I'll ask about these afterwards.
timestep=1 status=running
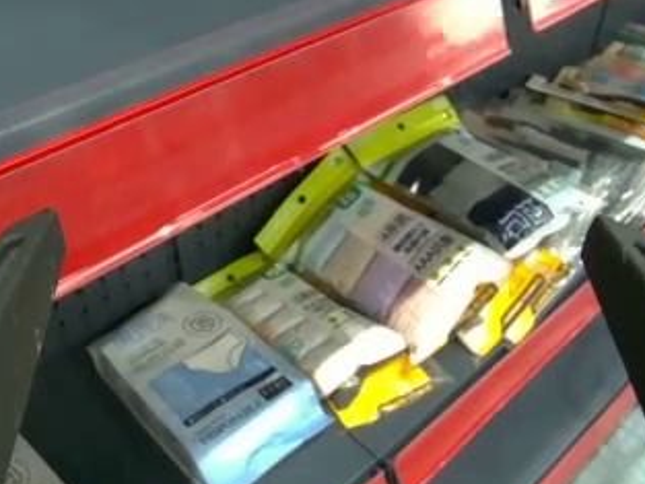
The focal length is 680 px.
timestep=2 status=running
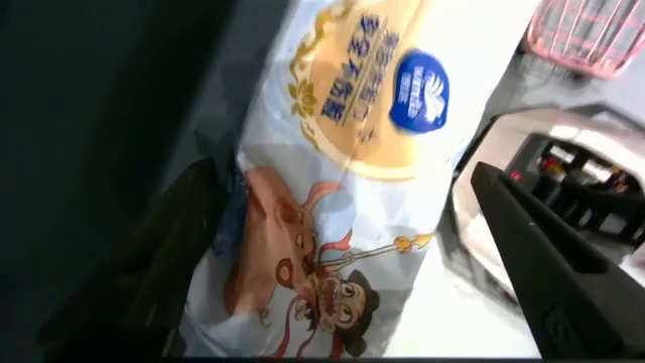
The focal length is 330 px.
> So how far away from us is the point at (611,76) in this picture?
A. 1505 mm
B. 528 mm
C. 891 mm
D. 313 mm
C.
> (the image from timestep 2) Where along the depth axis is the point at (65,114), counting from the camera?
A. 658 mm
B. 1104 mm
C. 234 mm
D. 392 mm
C.
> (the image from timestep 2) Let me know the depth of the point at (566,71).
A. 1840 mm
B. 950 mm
B.
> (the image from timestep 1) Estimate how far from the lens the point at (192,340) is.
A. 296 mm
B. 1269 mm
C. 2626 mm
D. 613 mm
D.
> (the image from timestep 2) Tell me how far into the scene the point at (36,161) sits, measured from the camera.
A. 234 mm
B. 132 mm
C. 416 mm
A.
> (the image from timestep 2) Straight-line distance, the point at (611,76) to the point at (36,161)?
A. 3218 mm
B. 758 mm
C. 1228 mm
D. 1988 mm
C.
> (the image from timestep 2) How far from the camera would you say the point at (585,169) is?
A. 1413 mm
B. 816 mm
B.
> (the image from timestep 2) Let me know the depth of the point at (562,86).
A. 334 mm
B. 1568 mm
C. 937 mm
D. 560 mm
C.
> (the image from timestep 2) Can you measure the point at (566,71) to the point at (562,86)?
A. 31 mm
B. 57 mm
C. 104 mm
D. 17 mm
B.
